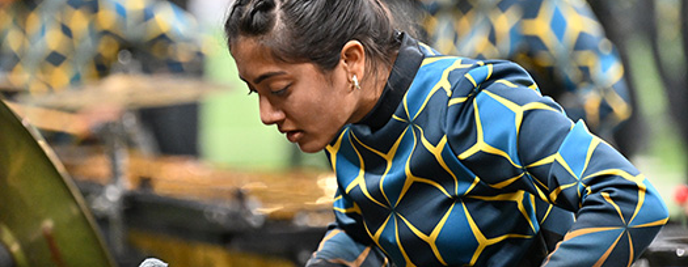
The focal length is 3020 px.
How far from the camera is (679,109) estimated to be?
65.5 feet

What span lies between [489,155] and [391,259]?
640 millimetres

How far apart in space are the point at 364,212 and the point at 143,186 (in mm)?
6898

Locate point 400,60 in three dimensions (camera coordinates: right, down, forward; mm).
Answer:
(90, -117, 4851)

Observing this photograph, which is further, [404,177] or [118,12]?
[118,12]

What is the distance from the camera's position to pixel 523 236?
15.7 ft

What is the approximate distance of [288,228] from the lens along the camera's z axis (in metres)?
9.40

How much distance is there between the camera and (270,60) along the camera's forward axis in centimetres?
476

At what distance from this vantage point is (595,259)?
4.27 meters

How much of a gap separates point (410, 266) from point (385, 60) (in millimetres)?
337

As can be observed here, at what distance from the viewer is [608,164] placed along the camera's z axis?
432 cm

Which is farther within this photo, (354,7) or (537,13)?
(537,13)

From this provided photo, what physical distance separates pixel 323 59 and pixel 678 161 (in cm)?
1530

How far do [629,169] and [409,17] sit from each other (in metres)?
1.05

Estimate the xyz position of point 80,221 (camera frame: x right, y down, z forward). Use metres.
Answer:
(-0.31, 0.11, 3.61)

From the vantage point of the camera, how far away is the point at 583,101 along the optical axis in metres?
10.5

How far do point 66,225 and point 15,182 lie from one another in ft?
0.67

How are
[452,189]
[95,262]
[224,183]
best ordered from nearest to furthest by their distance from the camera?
[95,262], [452,189], [224,183]

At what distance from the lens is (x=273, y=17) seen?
473 cm

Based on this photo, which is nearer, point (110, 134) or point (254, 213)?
point (254, 213)

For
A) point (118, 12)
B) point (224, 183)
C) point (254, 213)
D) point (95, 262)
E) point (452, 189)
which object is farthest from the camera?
point (118, 12)

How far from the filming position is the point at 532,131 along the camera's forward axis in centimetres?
445

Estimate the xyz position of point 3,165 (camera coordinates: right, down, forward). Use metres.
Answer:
(-0.44, 0.04, 3.89)
